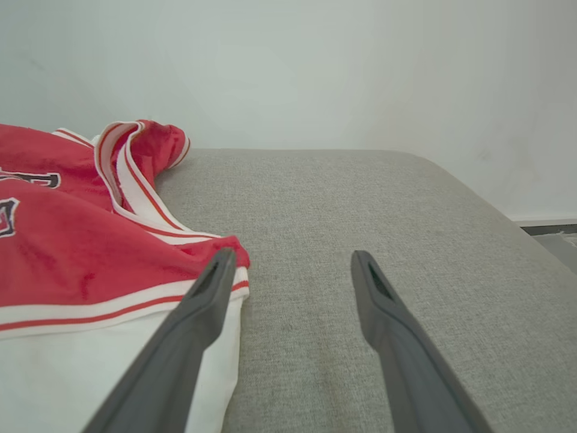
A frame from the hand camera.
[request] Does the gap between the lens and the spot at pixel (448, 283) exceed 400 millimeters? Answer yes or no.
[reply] No
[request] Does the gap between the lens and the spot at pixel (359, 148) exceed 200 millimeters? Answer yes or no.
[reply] Yes
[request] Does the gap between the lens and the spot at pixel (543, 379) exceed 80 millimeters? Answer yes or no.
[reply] Yes
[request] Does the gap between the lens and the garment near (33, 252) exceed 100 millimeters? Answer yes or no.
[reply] Yes
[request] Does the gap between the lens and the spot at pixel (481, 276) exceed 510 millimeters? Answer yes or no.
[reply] No
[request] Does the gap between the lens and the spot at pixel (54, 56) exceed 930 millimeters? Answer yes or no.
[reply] No
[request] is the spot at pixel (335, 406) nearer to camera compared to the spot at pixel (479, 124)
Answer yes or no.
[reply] Yes
